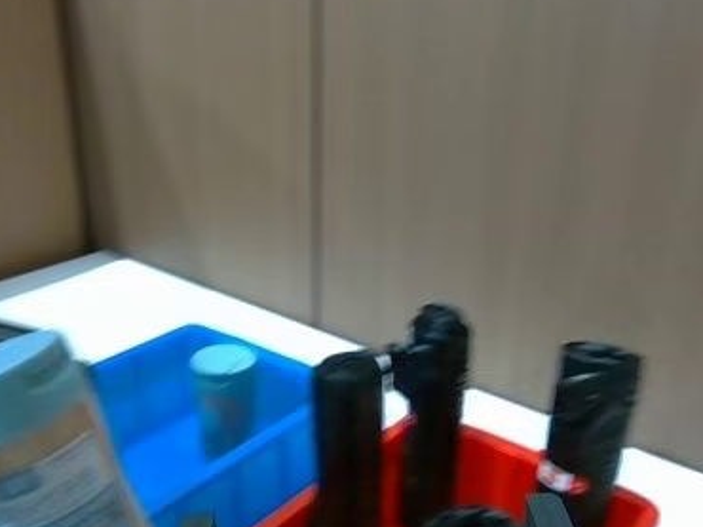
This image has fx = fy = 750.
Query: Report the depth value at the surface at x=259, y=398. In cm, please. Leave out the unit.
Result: 60.0
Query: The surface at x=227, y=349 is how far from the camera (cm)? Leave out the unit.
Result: 57.9
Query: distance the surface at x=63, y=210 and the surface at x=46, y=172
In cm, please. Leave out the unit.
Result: 5.5
